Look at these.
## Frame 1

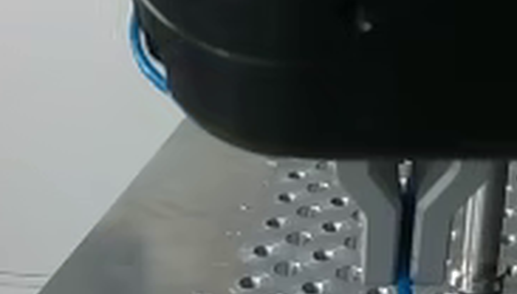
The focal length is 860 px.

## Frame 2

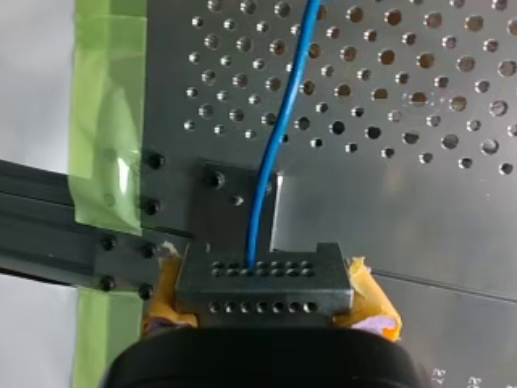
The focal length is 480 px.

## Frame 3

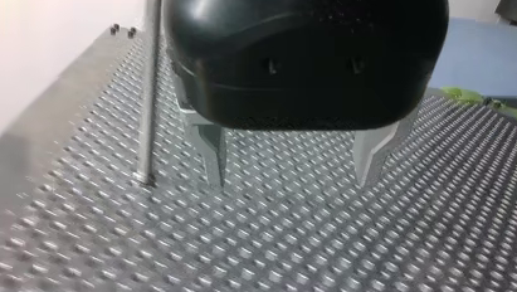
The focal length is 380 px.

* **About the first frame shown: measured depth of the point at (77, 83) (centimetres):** 133
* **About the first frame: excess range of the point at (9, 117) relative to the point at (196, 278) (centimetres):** 111
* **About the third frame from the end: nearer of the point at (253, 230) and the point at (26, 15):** point at (253, 230)
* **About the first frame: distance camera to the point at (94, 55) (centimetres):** 130
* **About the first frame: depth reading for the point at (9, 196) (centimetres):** 145
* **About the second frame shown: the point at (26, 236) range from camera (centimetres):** 36
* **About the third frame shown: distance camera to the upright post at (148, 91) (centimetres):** 29
